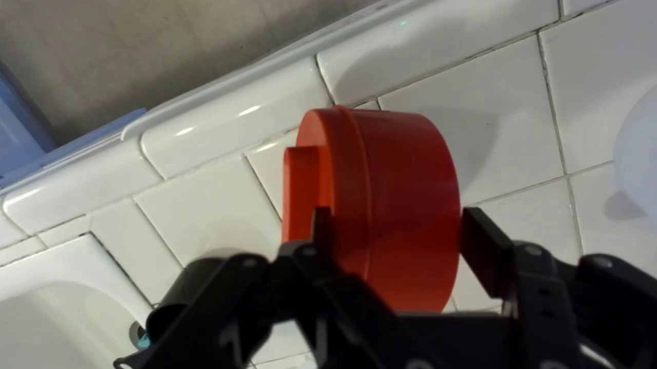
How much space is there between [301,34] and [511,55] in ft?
3.378

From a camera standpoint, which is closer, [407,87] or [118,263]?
[407,87]

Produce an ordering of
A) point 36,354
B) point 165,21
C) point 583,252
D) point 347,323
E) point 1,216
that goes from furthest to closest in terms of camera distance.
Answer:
point 165,21
point 36,354
point 1,216
point 583,252
point 347,323

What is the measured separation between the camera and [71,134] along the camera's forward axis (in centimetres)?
136.1

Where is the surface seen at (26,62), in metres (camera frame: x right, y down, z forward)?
(-1.012, -0.409, 1.256)

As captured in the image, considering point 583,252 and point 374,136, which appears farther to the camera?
point 583,252

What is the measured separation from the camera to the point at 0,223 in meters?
0.349

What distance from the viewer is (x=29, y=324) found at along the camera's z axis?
624 millimetres

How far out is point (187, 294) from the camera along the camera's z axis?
0.997 feet

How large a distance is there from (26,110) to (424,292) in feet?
5.089

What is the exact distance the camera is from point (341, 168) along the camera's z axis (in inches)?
6.07

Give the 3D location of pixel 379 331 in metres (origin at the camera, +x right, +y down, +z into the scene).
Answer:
(0.011, 0.031, 0.080)

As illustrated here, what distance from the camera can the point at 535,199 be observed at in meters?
0.298

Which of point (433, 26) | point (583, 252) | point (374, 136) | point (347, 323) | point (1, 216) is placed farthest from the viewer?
point (1, 216)

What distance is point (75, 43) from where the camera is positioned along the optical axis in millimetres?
1224

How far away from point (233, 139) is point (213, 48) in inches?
41.09

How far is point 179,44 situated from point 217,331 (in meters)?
1.309

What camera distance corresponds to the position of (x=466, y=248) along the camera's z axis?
16.0 cm

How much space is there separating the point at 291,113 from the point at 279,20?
3.286 feet

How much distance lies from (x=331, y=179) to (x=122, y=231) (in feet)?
0.901

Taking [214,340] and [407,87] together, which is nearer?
[214,340]

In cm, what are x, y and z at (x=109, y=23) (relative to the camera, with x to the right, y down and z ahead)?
(-69.9, -51.4, 119.3)

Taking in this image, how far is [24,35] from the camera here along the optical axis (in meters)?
1.217
